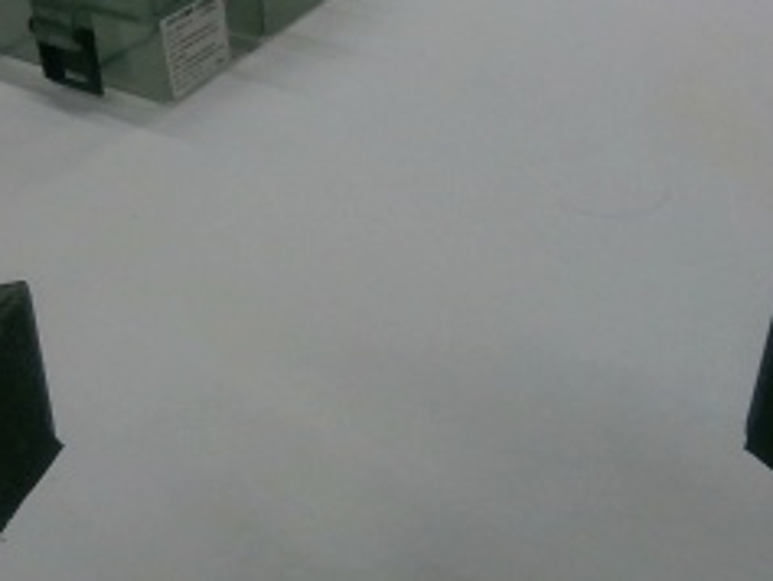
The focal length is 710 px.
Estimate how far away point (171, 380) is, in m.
0.18
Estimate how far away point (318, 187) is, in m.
0.23
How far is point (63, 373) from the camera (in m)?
0.18
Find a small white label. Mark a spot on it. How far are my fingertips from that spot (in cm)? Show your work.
Where the fingertips would meet: at (404, 364), depth ≈ 11.2 cm
Small white label: at (197, 24), depth ≈ 25.8 cm
Ahead = object depth - fingertip depth = 25.8 - 11.2 = 14.6 cm
Right of the fingertips ≈ -6.4 cm
Down from the fingertips ≈ -11.5 cm
Straight-line distance = √(ahead² + right² + down²) = √(14.6² + (-6.4)² + (-11.5)²) = 19.7 cm
